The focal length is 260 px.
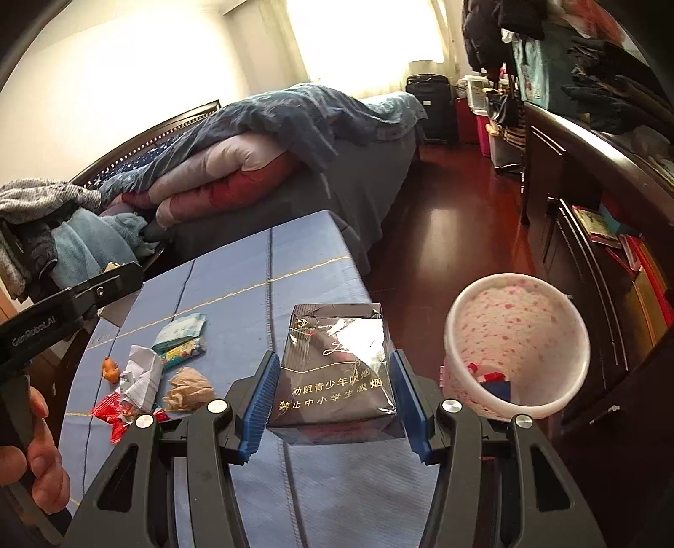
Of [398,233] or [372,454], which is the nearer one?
[372,454]

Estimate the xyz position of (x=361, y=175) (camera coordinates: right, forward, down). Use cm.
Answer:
(9.0, 77.0, -36.8)

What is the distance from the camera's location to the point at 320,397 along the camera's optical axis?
10.0 cm

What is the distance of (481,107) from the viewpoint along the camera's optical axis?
1.441 metres

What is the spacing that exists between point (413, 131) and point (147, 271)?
1.686 metres

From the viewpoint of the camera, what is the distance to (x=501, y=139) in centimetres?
128.9

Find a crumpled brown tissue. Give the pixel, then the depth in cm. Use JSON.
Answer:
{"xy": [188, 388], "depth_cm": 19.4}

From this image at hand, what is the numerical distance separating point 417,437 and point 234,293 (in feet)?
1.024

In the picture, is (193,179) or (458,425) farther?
(193,179)

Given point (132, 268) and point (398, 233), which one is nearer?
point (132, 268)

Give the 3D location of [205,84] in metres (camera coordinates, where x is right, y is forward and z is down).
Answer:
(-1.454, 1.964, -2.336)

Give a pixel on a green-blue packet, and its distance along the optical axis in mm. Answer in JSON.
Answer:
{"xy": [179, 332], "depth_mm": 277}

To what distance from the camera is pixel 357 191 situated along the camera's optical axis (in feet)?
2.464

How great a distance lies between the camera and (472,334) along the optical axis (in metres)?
0.413

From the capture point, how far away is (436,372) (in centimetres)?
68.0

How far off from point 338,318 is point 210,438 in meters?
0.088

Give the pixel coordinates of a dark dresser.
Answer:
(589,220)

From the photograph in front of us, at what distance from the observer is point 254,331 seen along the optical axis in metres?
0.274

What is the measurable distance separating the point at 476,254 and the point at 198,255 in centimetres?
107.3

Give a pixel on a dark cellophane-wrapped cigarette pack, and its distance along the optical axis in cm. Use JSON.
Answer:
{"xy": [338, 371], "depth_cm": 10.9}

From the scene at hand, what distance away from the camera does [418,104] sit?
4.888 feet
